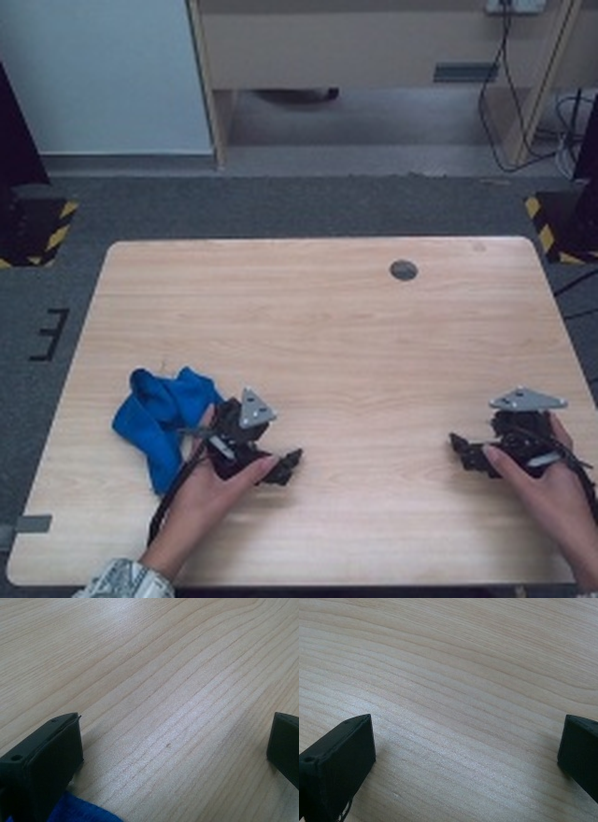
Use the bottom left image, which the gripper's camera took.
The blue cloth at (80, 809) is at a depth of 7.9 cm.
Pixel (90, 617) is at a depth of 14.4 cm.
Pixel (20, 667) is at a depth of 12.5 cm.
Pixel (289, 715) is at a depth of 8.0 cm.
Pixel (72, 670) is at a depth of 12.3 cm.
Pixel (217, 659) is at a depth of 12.5 cm.
